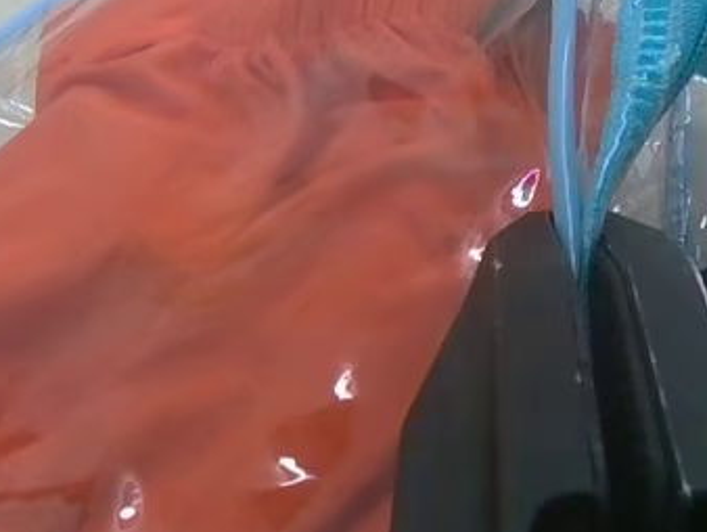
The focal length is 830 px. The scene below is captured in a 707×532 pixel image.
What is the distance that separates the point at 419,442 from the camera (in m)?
0.06

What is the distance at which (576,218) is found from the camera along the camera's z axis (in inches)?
3.19

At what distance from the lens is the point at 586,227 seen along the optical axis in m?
0.08

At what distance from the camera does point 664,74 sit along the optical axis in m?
0.09

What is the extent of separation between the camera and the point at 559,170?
85 millimetres

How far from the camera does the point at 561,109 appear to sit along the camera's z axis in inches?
3.51

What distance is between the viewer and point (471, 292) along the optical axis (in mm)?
74

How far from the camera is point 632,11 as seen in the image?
0.294 ft

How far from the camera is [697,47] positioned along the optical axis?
0.09m
